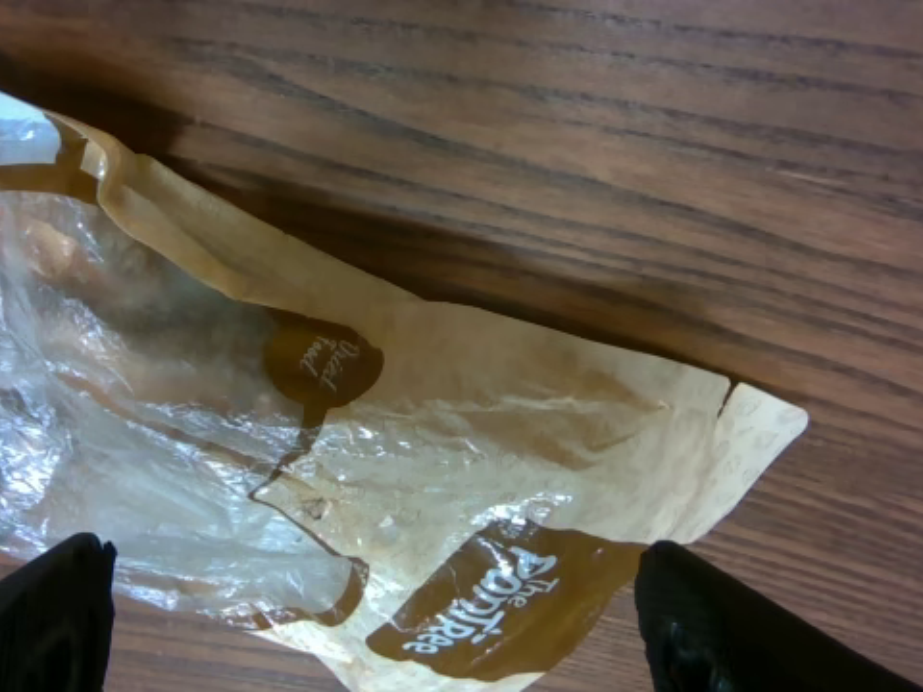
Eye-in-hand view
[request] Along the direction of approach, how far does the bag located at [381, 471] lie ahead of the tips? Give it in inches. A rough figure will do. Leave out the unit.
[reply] 1
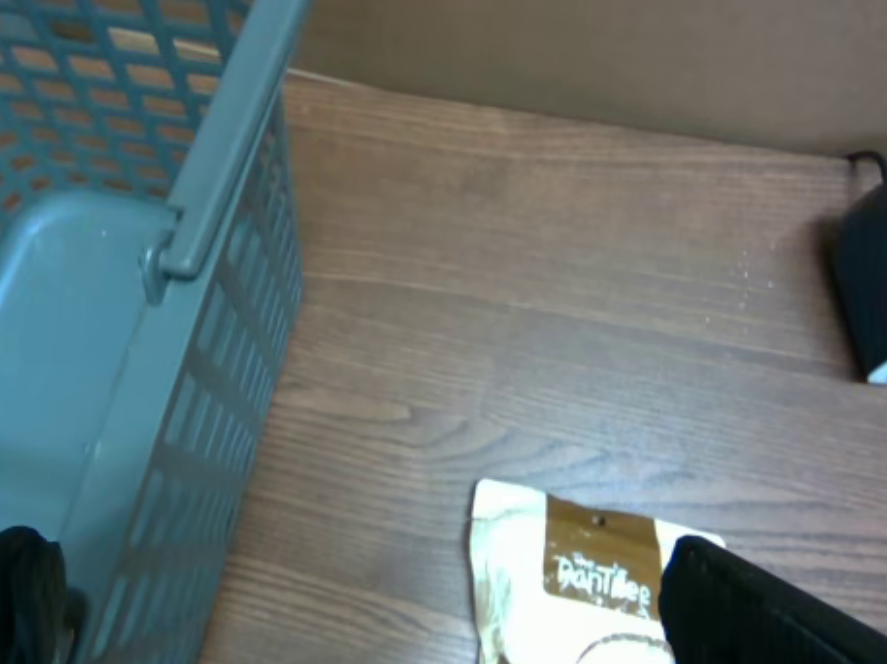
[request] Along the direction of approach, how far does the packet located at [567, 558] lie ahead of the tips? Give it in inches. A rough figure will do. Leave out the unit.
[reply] 8
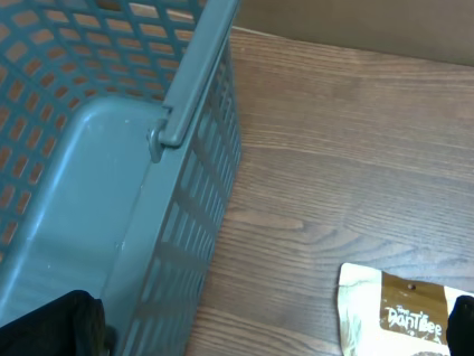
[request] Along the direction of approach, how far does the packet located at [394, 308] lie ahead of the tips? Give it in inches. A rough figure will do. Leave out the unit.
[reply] 8
